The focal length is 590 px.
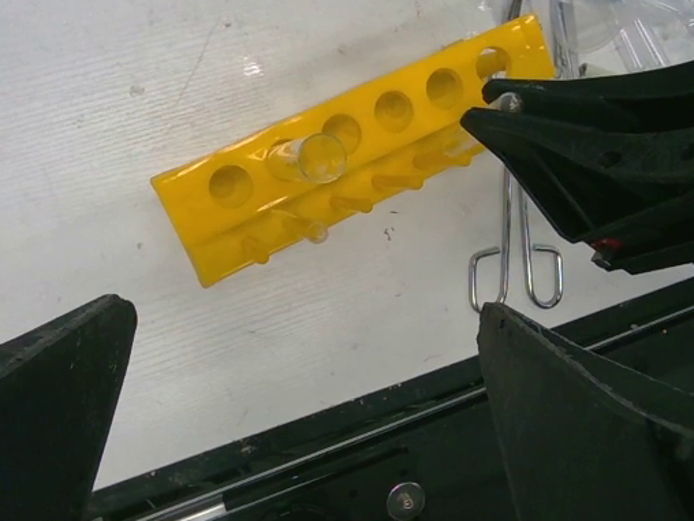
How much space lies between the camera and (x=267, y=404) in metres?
0.412

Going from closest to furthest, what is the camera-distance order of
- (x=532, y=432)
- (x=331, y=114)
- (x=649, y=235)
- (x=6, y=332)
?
(x=532, y=432), (x=649, y=235), (x=331, y=114), (x=6, y=332)

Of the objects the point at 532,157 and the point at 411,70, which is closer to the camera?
the point at 532,157

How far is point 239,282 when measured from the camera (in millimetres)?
396

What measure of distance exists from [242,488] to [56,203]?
231 mm

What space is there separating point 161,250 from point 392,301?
16.4 cm

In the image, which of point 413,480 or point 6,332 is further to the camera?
point 413,480

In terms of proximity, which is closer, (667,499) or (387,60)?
(667,499)

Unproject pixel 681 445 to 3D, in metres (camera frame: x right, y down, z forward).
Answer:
(0.037, 0.021, 0.067)

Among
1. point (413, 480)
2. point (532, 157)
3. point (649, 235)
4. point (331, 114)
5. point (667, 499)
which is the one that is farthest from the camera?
point (413, 480)

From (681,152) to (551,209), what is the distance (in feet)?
0.279

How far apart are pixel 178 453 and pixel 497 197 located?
0.290 meters

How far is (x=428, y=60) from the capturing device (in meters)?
0.314

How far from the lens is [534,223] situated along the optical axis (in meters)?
0.449

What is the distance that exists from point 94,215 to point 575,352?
1.080 feet

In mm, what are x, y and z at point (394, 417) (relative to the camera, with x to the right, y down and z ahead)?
(35, 117, 444)

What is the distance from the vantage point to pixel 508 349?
0.416ft

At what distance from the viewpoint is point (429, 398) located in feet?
1.476

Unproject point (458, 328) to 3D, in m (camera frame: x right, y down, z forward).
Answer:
(0.082, 0.050, 0.444)

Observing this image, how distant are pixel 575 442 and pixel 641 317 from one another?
445mm

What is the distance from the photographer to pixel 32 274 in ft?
1.182

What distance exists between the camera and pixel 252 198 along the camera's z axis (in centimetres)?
30.3

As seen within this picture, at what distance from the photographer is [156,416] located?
0.393m
